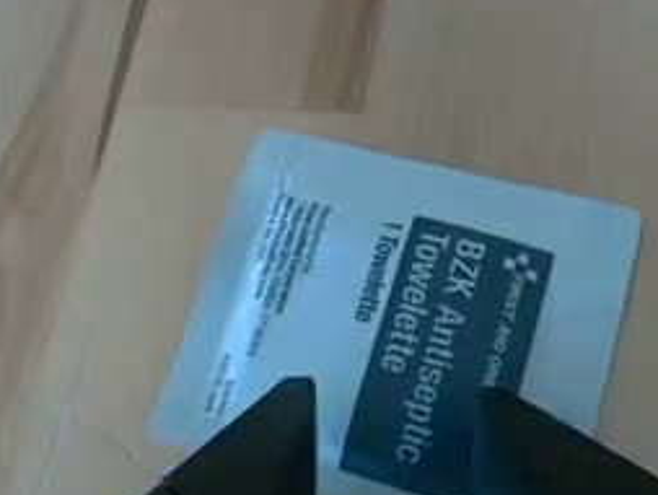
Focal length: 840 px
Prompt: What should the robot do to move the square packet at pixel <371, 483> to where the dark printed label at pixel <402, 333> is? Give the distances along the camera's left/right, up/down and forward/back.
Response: Right 5 mm; up 20 mm; forward 6 mm

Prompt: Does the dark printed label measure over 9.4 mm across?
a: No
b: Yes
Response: b: Yes

